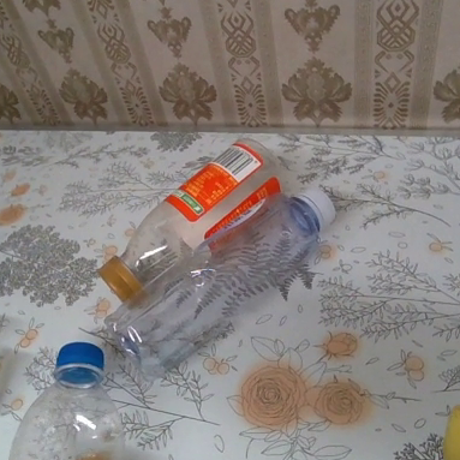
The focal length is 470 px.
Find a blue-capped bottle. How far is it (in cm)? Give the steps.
Position in the image: (67, 443)
Opposite edges: (15, 437), (122, 449)
Apparent span = √((122 − 15)² + (449 − 437)²) = 108 px
Actual span ≈ 6.2 cm
Depth = focal length × actual span / apparent span = 470 × 6.2 / 108 = 27.0 cm
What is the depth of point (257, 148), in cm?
36.3
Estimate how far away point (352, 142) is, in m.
0.439
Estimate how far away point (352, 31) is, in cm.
41.0
